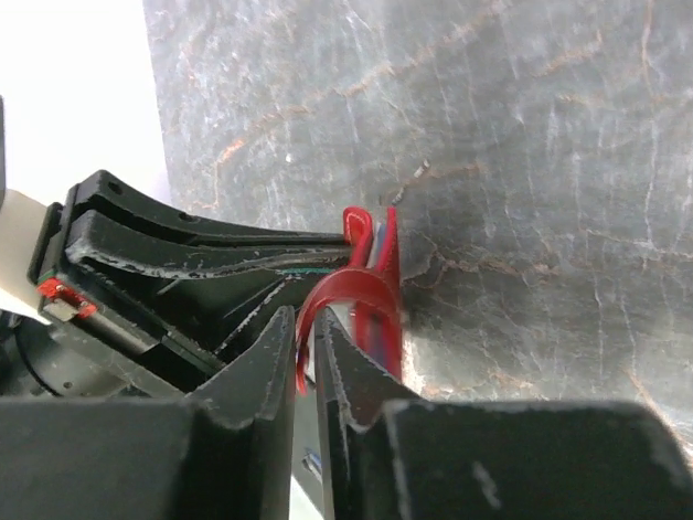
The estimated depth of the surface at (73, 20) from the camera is 57.5 cm.
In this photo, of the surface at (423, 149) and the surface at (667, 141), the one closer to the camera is the surface at (667, 141).
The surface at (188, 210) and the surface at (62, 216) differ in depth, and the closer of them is the surface at (62, 216).
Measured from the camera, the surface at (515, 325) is 18.2 cm away.
